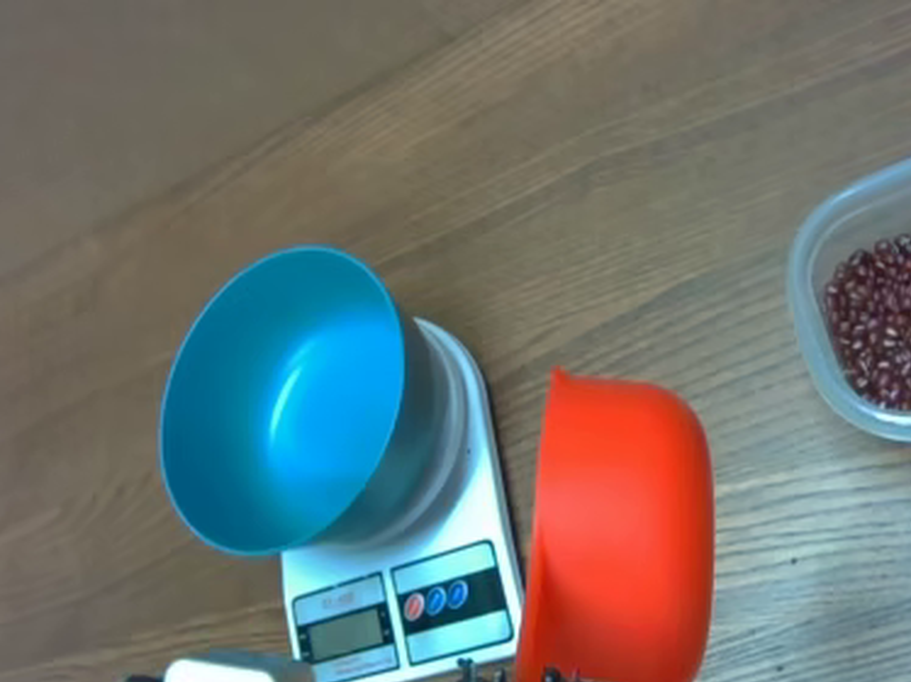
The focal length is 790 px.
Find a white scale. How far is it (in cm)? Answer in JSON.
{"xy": [405, 597], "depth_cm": 44.8}
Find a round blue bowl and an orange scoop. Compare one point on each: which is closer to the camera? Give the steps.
Round blue bowl: pixel (303, 410), depth ~ 48.5 cm
Orange scoop: pixel (617, 617), depth ~ 11.6 cm
Depths: 11.6 < 48.5
Answer: orange scoop
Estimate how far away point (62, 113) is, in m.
0.582
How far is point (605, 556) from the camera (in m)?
0.115
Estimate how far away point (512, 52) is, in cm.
54.5
